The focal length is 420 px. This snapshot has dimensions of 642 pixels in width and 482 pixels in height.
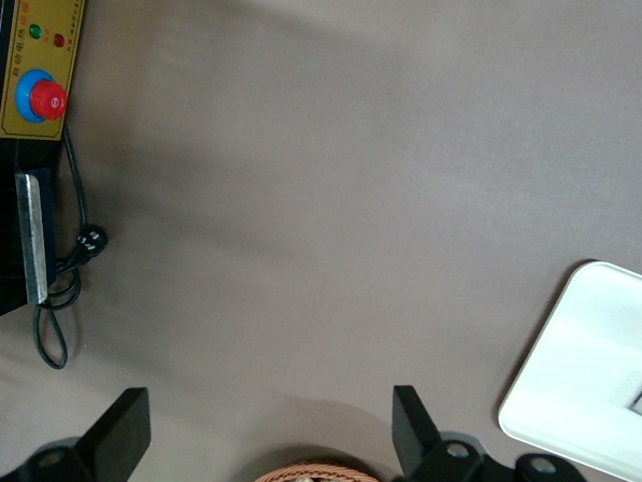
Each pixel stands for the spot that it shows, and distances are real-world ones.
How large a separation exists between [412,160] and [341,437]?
0.381 m

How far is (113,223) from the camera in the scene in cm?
53.4

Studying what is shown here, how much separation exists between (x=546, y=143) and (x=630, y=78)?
11.1 cm

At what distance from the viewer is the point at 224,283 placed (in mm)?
539

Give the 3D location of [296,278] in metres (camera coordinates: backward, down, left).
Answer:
(-0.531, 0.047, 0.031)

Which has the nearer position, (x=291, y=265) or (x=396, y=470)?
(x=291, y=265)

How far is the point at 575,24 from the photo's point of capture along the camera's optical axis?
1.509ft

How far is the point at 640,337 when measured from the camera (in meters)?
0.515

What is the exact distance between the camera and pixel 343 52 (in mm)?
479

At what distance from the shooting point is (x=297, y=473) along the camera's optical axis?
541 mm

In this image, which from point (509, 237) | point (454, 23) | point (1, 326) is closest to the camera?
point (454, 23)

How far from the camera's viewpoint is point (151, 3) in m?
0.481

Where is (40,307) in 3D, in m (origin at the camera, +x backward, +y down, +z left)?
(-0.558, 0.089, 0.379)

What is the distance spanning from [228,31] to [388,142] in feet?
0.743

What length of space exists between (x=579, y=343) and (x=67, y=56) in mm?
700

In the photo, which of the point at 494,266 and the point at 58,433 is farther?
the point at 58,433

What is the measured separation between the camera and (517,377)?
53.5cm

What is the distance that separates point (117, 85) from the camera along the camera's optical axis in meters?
0.497

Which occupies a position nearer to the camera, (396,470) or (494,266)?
(494,266)

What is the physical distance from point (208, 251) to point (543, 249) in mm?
416

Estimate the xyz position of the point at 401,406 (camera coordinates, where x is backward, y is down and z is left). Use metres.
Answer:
(-0.123, 0.049, -0.024)

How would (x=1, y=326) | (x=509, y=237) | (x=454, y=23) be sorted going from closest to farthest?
(x=454, y=23), (x=509, y=237), (x=1, y=326)

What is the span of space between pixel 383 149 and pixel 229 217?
0.206 m
